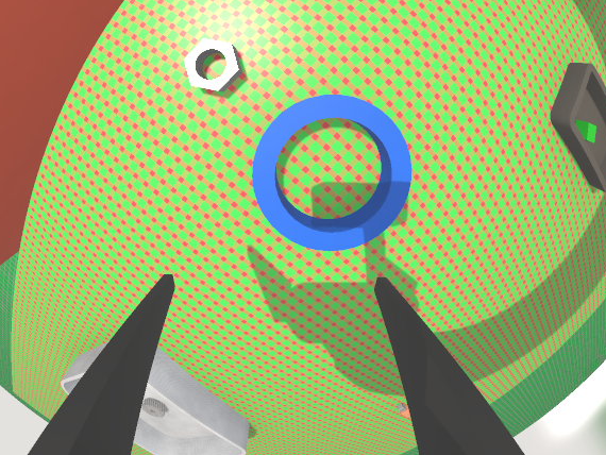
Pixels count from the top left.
Tell me how far into the scene the gear at x=154, y=407 sits, measured from the camera. [cm] Answer in JSON. Answer: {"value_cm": 30.4}
For the log: distance between the gear at x=154, y=407 and the point at x=323, y=146 in cm? Answer in JSON. Answer: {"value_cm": 38.4}
Could you estimate how far the tray at x=177, y=426 is from the camera in cm? Answer in JSON. Answer: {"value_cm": 34.9}
What depth does the camera see the plug at x=404, y=410 at in cm? Answer in JSON. Answer: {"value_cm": 33.0}
